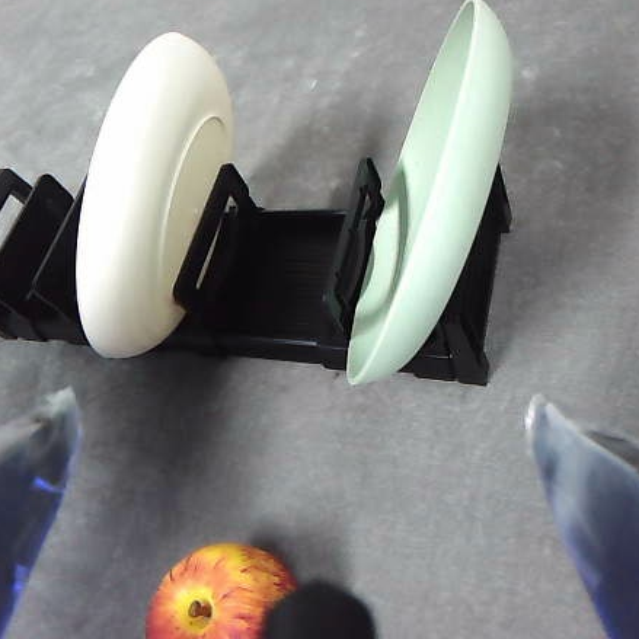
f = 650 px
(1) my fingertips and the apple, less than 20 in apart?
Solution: yes
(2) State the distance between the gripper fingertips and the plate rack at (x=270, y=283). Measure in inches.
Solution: 13.3
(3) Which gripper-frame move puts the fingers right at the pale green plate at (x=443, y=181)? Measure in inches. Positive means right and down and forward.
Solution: (2.0, -0.8, 5.1)
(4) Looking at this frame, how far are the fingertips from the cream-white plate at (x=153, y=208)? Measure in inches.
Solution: 8.7
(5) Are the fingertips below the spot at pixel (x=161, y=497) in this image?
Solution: no
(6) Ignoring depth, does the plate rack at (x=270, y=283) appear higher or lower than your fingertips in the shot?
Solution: higher
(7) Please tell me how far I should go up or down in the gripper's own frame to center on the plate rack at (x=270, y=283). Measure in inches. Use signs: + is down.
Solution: 3.7
